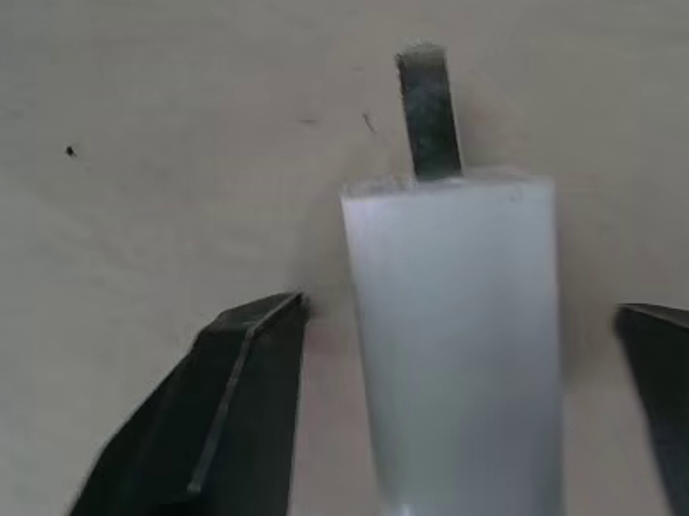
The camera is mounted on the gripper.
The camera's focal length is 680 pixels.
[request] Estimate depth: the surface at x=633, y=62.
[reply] 10.1 centimeters
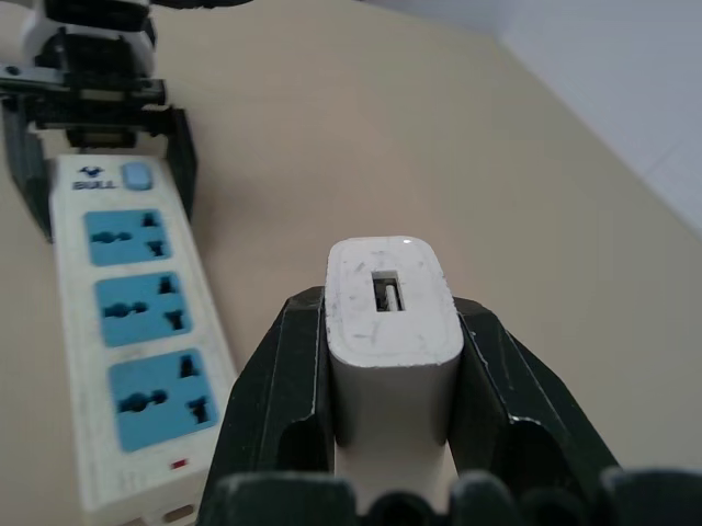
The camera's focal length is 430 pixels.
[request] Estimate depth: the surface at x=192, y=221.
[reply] 25.6 centimeters
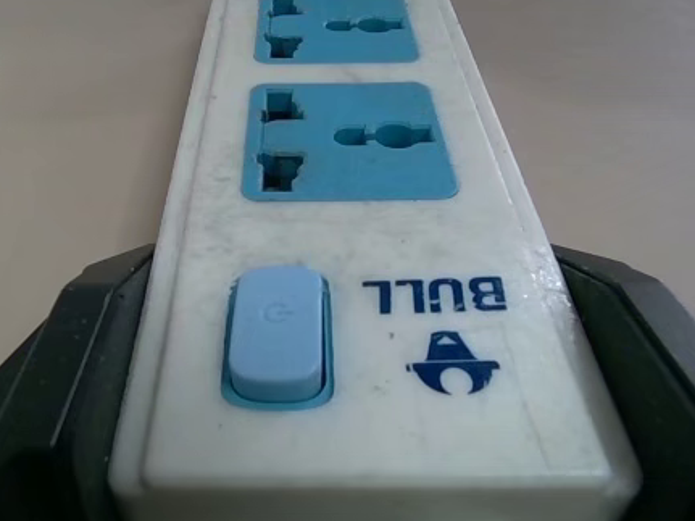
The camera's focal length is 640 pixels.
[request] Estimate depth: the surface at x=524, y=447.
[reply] 6.9 centimeters
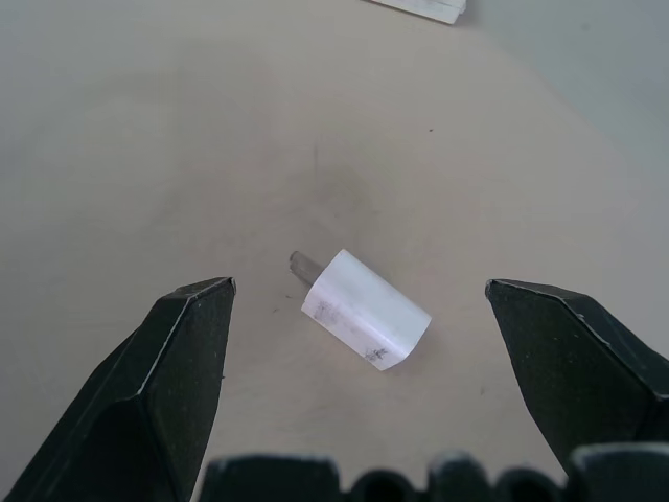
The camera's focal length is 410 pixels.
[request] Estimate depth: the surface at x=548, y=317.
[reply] 7.7 centimeters
